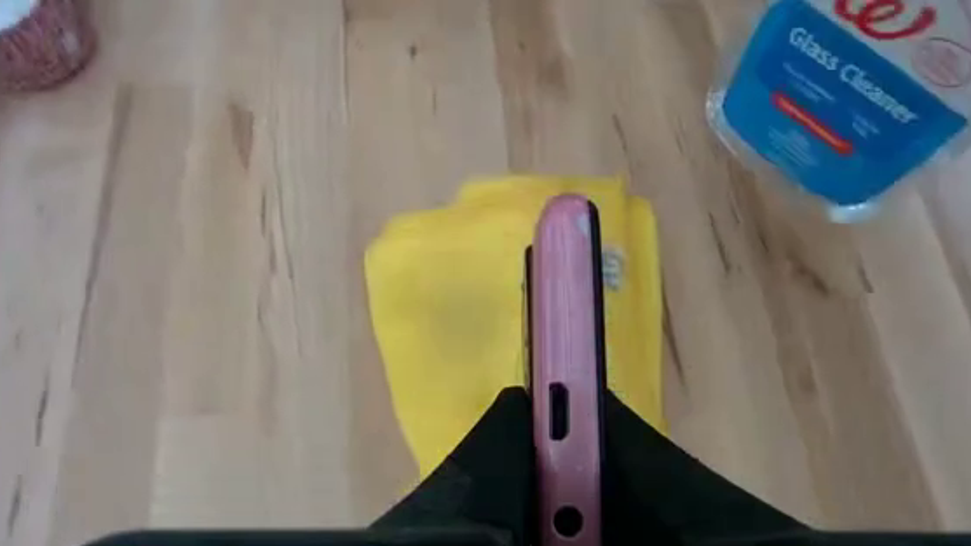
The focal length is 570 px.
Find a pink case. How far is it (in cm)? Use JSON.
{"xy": [563, 273], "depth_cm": 8.8}
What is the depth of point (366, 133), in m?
0.314
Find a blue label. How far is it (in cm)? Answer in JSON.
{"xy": [830, 112], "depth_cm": 24.7}
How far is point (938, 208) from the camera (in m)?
0.302
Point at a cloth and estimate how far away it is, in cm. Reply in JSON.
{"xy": [443, 260], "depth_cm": 25.6}
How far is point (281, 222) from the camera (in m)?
0.294
